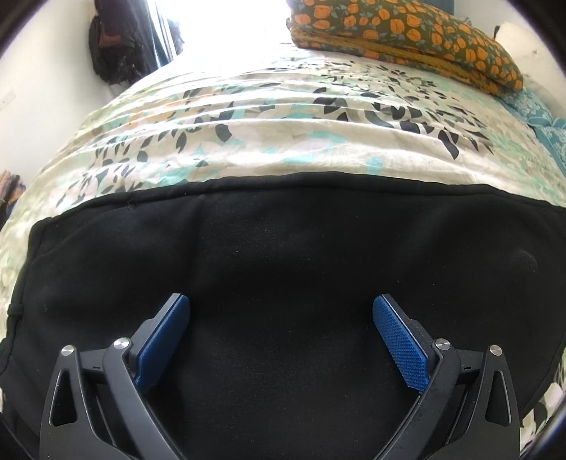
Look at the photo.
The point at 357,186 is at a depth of 13.9 centimeters.
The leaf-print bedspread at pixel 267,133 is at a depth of 19.2 centimeters.
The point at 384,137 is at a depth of 19.1 centimeters.
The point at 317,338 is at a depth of 8.8 centimeters.
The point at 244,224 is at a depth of 12.3 centimeters.
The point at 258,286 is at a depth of 10.1 centimeters.
